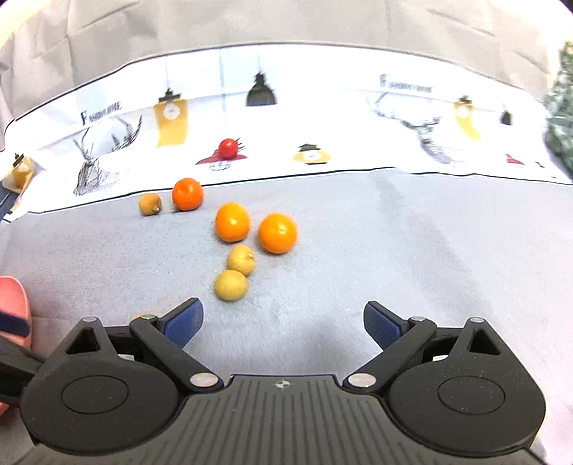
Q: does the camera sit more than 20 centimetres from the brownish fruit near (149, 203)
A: Yep.
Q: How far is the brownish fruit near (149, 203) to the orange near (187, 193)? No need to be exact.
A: 5 centimetres.
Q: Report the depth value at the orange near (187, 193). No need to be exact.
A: 30 centimetres.
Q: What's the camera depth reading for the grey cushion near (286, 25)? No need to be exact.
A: 37 centimetres.
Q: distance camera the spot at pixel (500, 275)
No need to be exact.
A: 22 centimetres.
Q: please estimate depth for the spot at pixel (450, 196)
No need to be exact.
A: 32 centimetres.
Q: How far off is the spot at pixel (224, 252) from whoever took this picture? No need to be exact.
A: 26 centimetres.
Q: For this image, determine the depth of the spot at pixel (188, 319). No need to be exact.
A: 11 centimetres.
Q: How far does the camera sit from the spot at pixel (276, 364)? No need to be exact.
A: 18 centimetres.
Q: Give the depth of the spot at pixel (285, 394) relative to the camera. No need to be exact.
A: 5 centimetres.
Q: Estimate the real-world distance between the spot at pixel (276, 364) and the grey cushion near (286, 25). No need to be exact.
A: 52 centimetres.
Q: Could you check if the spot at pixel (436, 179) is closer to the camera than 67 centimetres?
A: Yep.
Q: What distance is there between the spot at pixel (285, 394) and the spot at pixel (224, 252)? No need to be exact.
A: 22 centimetres.
